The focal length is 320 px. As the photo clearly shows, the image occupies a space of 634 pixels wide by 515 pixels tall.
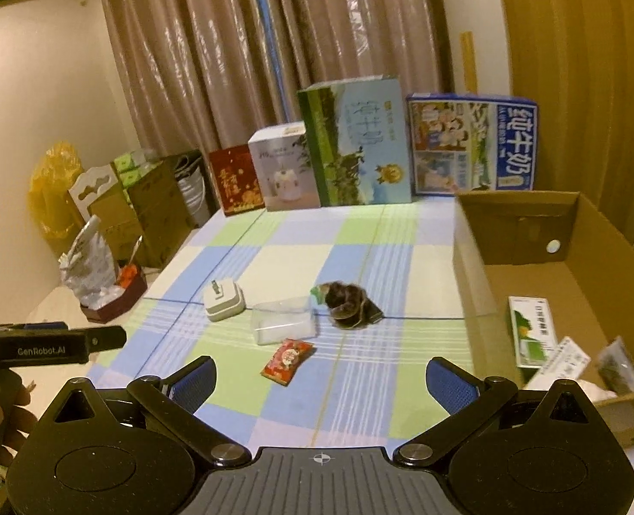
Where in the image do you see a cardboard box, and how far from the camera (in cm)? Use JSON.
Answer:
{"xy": [580, 286], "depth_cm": 37.7}

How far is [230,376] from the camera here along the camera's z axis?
15.44 inches

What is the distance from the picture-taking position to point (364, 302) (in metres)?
0.424

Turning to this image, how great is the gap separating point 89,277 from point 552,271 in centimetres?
144.5

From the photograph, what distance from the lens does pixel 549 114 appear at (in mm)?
563

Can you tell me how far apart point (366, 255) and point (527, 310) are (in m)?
0.290

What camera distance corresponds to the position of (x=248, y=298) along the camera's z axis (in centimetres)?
52.2

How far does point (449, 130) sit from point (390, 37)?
1.002 metres

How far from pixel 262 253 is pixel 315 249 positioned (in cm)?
10.7

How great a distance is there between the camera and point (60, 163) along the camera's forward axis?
119.2cm

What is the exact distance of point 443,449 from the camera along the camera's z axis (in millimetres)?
54

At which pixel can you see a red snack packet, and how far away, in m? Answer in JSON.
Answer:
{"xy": [287, 361], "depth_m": 0.384}

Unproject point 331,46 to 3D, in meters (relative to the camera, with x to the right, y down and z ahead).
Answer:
(0.066, -1.016, 1.301)

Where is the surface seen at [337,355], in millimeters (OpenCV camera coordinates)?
(26, 124, 396)

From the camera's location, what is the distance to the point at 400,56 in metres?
1.273

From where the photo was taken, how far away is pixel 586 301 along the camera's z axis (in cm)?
35.4

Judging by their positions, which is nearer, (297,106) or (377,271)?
(377,271)

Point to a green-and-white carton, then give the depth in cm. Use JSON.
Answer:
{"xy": [531, 337], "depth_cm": 30.5}
